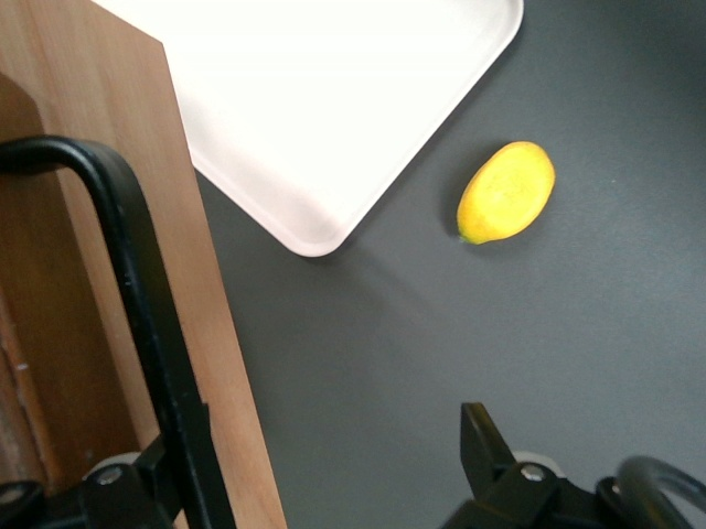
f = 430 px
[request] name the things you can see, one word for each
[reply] tray, lemon, handle, wood, gripper
[request] Need depth of pixel (614, 367) from the camera.
[reply] 36.2 cm.
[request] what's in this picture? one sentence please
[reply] a yellow lemon sits on a plain grey surface near a white tray, with a wooden panel and a black handle on the left and black gripper parts along the bottom.
[request] Quick one: depth of the black handle located at (143, 310)?
[reply] 10.6 cm.
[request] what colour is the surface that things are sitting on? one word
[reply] grey
